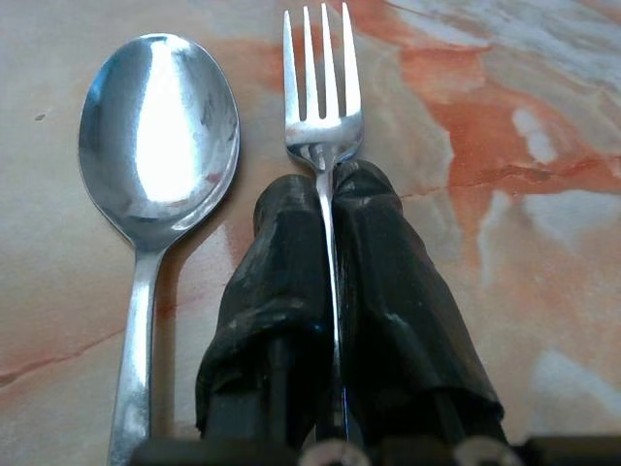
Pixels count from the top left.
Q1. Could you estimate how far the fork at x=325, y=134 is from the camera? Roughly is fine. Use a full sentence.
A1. Measured from the camera, the fork at x=325, y=134 is 119 mm away.

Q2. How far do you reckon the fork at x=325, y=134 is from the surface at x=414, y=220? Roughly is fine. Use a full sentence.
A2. As the crow flies, the fork at x=325, y=134 to the surface at x=414, y=220 is 37 mm.

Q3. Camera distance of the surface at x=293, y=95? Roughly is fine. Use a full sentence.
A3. From where the picture was taken, the surface at x=293, y=95 is about 127 mm away.

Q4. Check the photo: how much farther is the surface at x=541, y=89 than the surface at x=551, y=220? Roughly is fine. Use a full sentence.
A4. From the viewpoint, the surface at x=541, y=89 is farther than the surface at x=551, y=220 by approximately 37 mm.

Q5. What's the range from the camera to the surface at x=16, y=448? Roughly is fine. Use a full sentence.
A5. The photo places the surface at x=16, y=448 at a depth of 73 mm.

